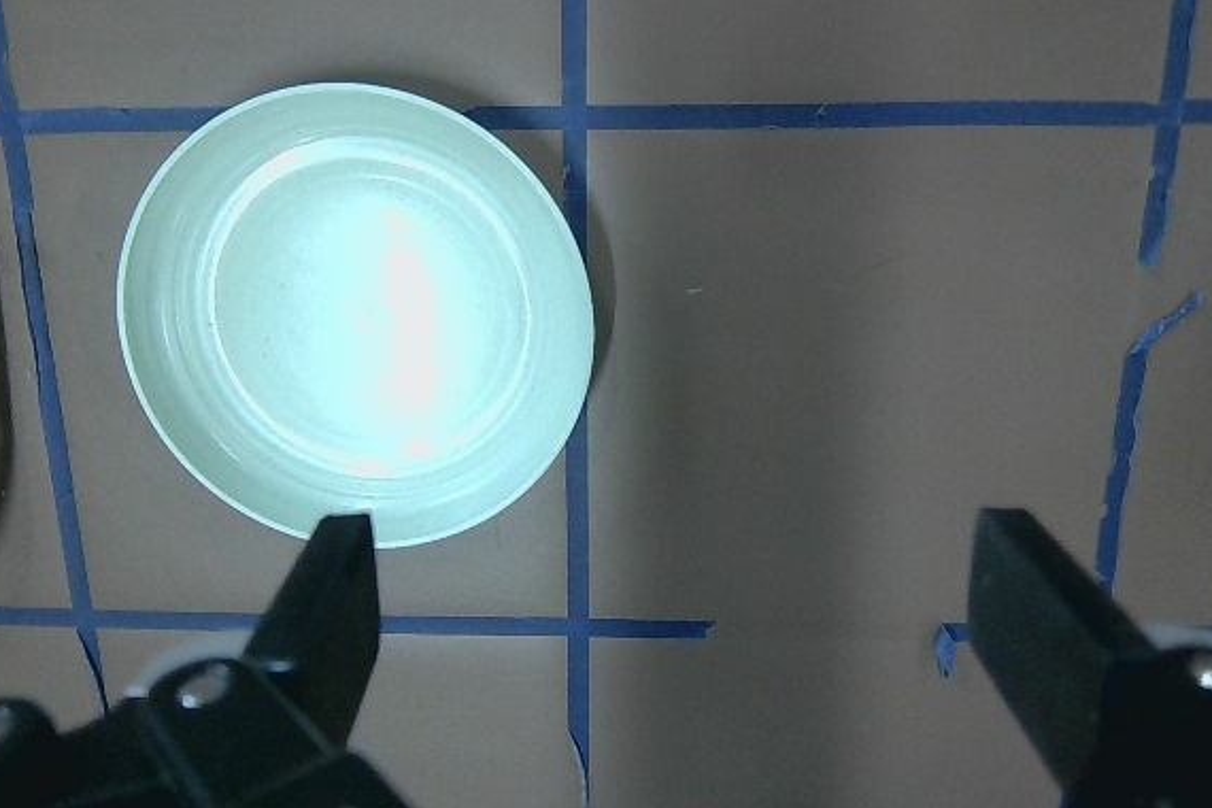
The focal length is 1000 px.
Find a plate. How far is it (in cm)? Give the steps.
Location: (354, 294)
Edge pixels: (117, 284), (592, 342)
Size in pixels = √((592 − 117)² + (342 − 284)²) = 479 px
Actual size ≈ 19.7 cm
Depth = focal length × actual size ÷ size in pixels = 1000 × 19.7 ÷ 479 = 41.1 cm
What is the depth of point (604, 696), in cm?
47.4
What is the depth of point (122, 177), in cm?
42.0
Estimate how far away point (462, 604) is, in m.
0.465
